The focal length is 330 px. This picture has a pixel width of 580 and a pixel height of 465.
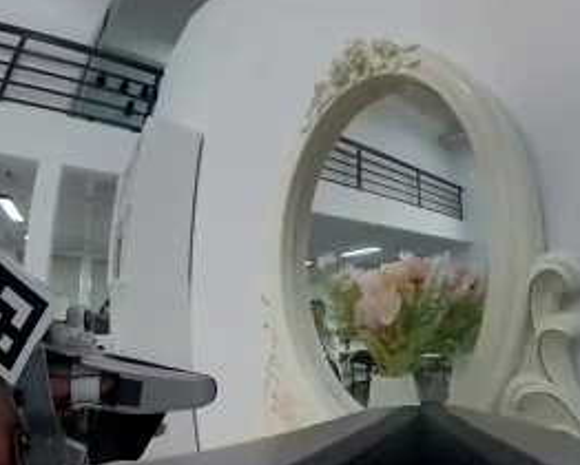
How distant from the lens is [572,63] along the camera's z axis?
0.281 meters

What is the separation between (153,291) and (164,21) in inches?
164.26

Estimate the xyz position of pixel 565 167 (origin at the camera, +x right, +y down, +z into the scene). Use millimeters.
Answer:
(297, -79, 282)

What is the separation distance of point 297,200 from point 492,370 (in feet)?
1.699

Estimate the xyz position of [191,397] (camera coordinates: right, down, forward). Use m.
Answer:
(-0.081, 0.123, 0.256)

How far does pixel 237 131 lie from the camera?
46.04 inches

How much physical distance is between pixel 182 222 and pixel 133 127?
2.541m

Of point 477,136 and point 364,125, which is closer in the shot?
point 477,136

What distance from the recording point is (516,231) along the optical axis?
0.289 meters

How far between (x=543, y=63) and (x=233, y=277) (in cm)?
92.6

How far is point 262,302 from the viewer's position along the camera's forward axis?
75.8cm

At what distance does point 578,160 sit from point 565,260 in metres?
0.123

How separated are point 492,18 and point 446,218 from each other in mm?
316

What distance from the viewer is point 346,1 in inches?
28.99

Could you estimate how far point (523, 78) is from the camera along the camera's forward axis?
0.336m

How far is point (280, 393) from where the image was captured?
2.225 feet

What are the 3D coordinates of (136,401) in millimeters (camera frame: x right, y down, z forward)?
(-115, 115, 231)

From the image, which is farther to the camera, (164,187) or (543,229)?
(164,187)

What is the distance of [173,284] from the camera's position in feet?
4.580

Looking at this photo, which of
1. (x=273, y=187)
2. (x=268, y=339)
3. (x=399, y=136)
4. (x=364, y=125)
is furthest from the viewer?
(x=273, y=187)

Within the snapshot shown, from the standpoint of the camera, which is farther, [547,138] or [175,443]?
[175,443]

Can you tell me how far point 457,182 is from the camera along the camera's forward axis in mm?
420

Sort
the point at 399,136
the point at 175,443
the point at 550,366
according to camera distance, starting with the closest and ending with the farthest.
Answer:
the point at 550,366 < the point at 399,136 < the point at 175,443
